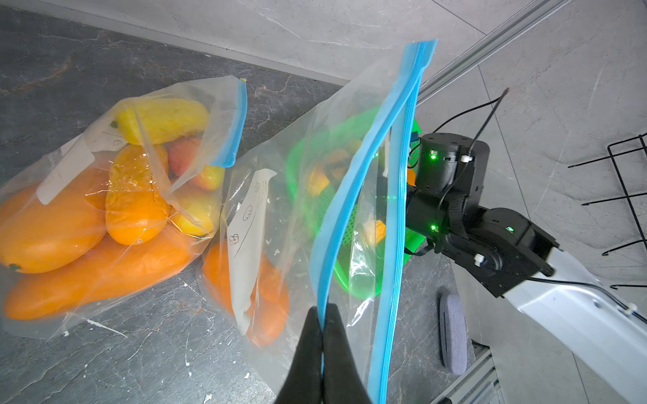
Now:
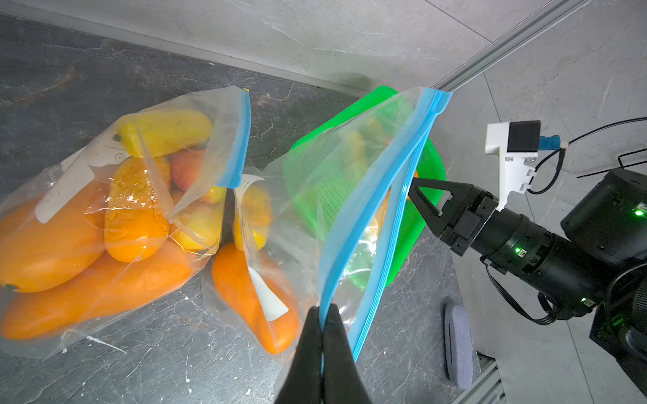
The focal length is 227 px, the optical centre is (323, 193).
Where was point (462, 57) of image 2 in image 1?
[457, 50]
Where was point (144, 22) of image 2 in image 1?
[140, 14]
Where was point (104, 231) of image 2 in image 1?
[105, 213]
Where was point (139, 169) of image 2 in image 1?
[137, 153]
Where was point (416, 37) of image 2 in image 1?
[411, 30]
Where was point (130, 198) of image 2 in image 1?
[130, 181]
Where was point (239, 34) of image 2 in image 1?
[235, 26]
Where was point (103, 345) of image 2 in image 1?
[104, 329]
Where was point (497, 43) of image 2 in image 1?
[491, 36]
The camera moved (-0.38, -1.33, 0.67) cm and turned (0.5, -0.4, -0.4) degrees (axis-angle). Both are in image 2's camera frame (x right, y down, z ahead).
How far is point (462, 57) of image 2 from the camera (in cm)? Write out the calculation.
In image 1: (457, 50)
Lens distortion: small, but non-square pixels can throw off triangulation
Depth ≈ 59.8 cm
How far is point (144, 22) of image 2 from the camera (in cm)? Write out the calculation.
In image 1: (140, 14)
Lens distortion: small, but non-square pixels can throw off triangulation
Depth ≈ 36.6 cm
